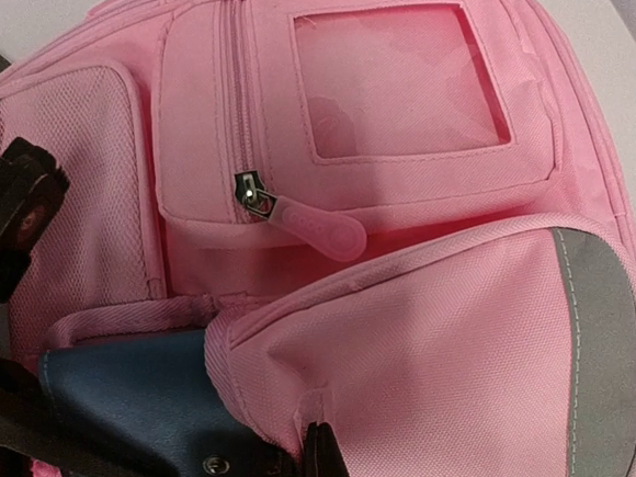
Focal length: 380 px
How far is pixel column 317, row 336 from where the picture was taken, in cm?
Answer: 10.9
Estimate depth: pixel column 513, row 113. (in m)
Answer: 0.156
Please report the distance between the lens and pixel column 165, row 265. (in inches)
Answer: 5.9
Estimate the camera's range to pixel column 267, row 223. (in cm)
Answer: 13.9
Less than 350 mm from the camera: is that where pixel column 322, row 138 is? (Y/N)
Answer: Y
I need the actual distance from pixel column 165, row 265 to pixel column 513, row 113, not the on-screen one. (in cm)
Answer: 17.2
